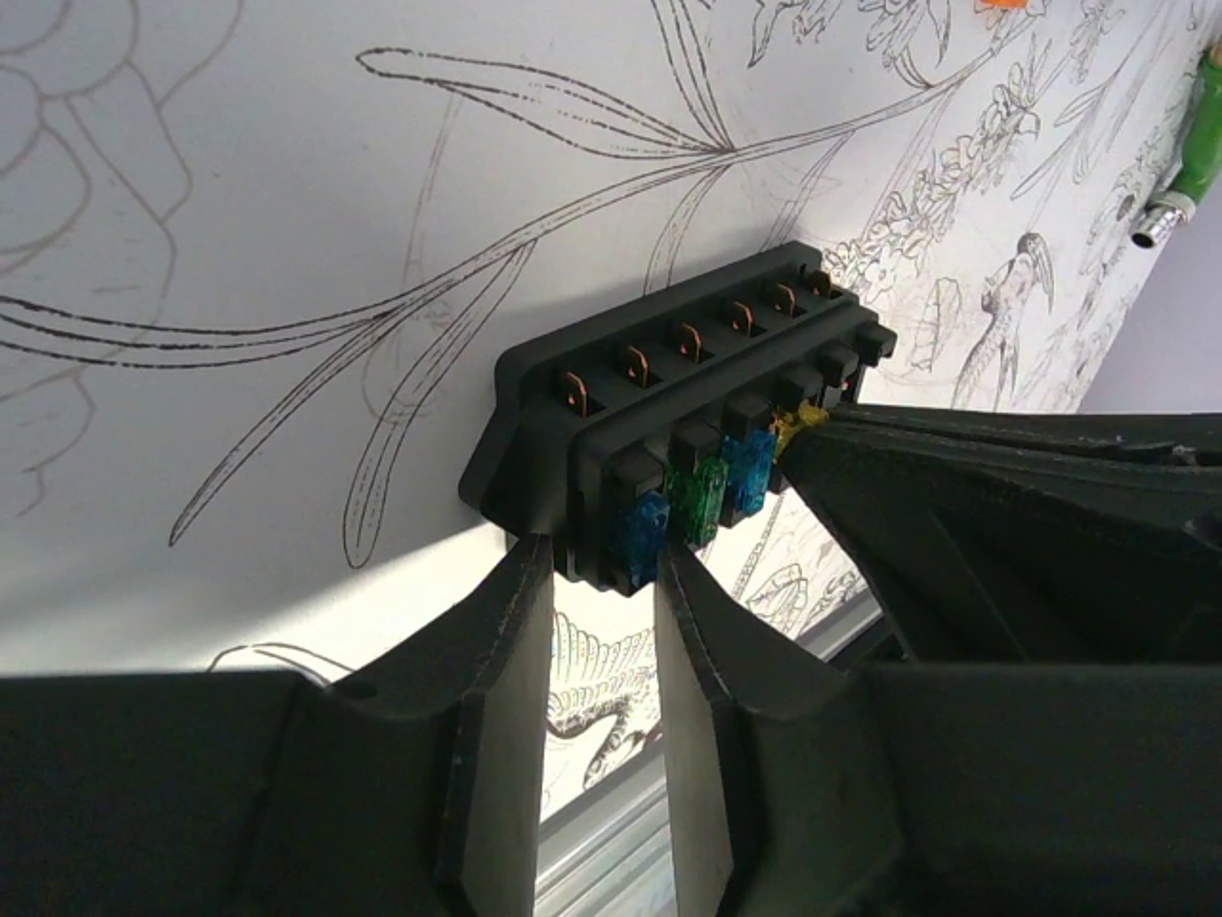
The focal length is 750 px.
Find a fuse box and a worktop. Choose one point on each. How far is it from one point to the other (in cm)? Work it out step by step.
Fuse box: at (669, 409), depth ≈ 13.8 cm
Worktop: at (289, 191), depth ≈ 9.7 cm
Gap across the image ≈ 5.9 cm
Depth gap = 13.8 - 9.7 = 4.1 cm
Straight-line distance = sqrt(gap across the image^2 + depth gap^2) = sqrt(5.9^2 + 4.1^2) = 7.2 cm
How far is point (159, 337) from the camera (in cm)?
9.4
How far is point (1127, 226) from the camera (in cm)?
42.4
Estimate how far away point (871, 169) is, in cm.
19.6
